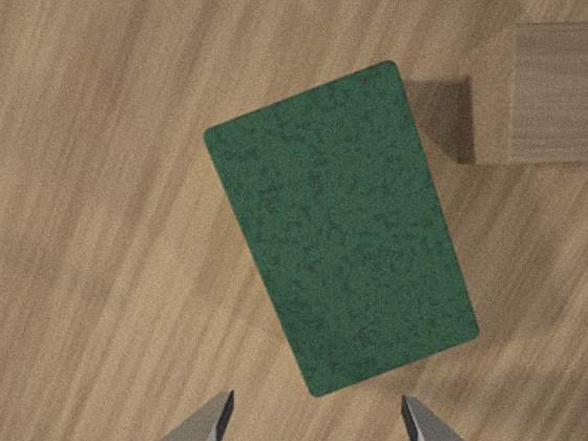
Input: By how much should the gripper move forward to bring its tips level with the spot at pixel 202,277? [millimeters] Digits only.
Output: 29
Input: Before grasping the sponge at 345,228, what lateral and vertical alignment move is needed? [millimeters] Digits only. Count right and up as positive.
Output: (11, 71)
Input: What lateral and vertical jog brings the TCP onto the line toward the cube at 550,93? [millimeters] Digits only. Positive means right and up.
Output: (79, 118)
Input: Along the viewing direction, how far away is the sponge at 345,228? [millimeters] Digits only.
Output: 149
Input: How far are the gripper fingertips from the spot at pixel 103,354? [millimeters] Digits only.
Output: 105
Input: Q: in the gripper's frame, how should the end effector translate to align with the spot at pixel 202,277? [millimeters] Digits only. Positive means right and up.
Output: (-54, 44)
